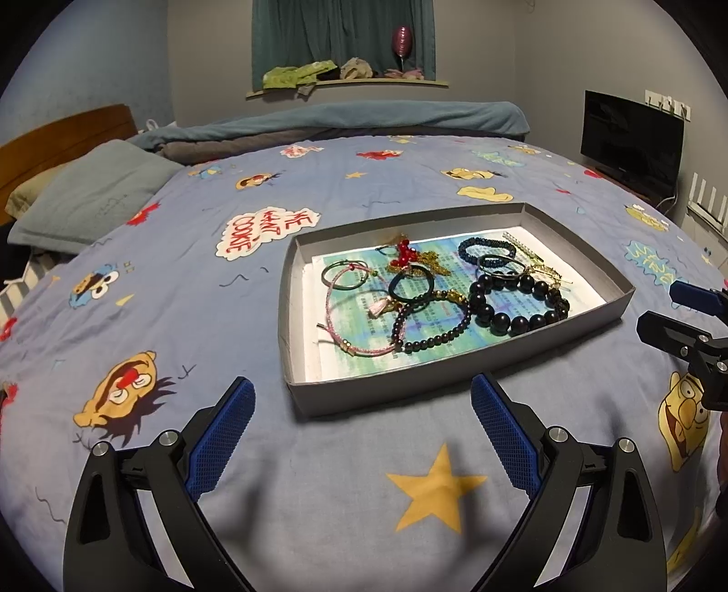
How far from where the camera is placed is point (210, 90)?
1491 millimetres

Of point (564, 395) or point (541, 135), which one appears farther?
point (541, 135)

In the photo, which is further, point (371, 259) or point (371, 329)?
point (371, 259)

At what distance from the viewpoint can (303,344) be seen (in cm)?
20.6

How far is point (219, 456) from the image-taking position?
0.246 ft

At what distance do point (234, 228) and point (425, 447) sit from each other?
0.390 meters

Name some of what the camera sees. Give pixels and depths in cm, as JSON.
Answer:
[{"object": "bed", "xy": [182, 292], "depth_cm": 27.3}]

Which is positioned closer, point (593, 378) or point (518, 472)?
point (518, 472)

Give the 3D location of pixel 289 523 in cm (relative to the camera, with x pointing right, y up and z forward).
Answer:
(-3.9, -11.6, 10.8)

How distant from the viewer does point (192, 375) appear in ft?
0.619

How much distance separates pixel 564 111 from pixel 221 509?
231.0cm

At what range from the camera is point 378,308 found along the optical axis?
223 mm

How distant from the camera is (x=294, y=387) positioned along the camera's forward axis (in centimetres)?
14.0

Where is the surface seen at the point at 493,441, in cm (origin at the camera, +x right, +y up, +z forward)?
(4.8, -5.2, 8.7)

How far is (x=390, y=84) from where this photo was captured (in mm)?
1732

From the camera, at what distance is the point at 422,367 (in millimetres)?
144

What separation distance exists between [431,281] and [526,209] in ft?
0.609

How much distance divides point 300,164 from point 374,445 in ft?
2.332
